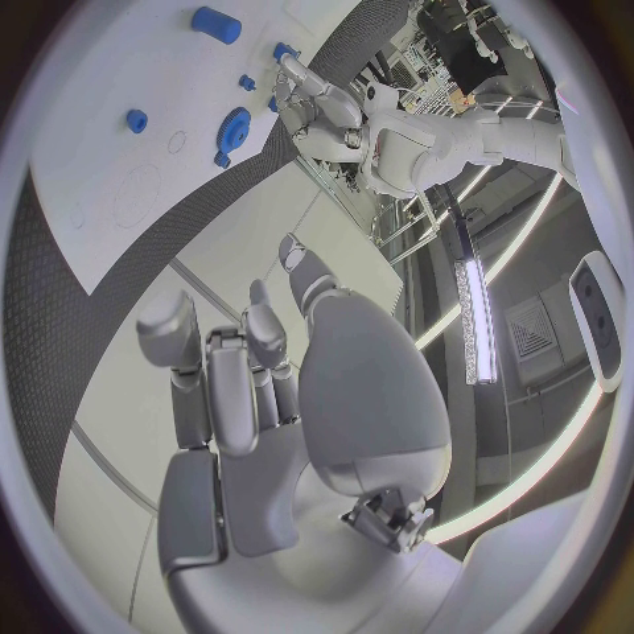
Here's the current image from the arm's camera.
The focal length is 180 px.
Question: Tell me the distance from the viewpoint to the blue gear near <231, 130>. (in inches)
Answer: Somewhere near 7.6 inches.

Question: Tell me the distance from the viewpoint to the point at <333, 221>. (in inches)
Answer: Somewhere near 53.1 inches.

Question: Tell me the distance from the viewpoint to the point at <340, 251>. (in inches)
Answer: Somewhere near 54.3 inches.

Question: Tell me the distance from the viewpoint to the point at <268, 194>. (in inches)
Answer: Somewhere near 46.3 inches.

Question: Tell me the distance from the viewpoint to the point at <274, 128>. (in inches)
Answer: Somewhere near 12.9 inches.

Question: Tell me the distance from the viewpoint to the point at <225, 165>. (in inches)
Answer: Somewhere near 9.3 inches.

